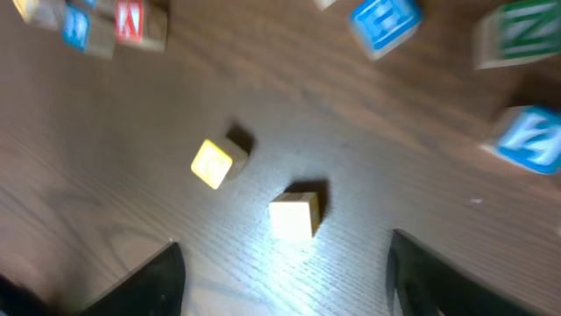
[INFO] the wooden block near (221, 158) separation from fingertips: 142 millimetres.
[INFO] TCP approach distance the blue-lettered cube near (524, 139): 76 millimetres.
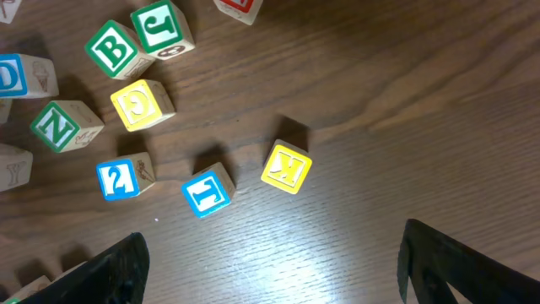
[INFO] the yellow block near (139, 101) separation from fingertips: 157 millimetres.
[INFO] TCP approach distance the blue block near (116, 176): 110 millimetres.
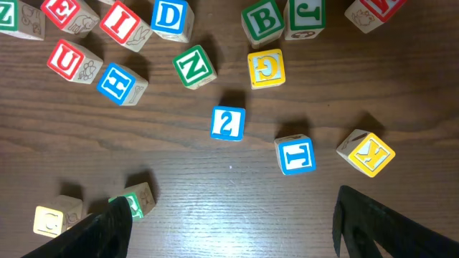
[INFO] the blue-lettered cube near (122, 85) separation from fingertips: 173 millimetres.
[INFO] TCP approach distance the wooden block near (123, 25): 159 millimetres.
